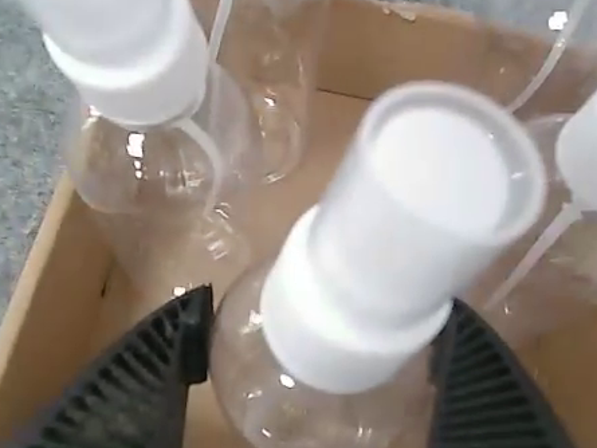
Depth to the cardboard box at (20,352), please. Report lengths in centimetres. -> Around 15.3 cm.
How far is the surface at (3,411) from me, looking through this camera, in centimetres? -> That's 14.9 cm.
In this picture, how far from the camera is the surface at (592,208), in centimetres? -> About 11.7 cm.
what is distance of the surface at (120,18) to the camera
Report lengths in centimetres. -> I'd estimate 8.3 cm.
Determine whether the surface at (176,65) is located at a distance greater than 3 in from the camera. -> yes
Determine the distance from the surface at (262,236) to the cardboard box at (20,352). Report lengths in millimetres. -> Approximately 96 mm.
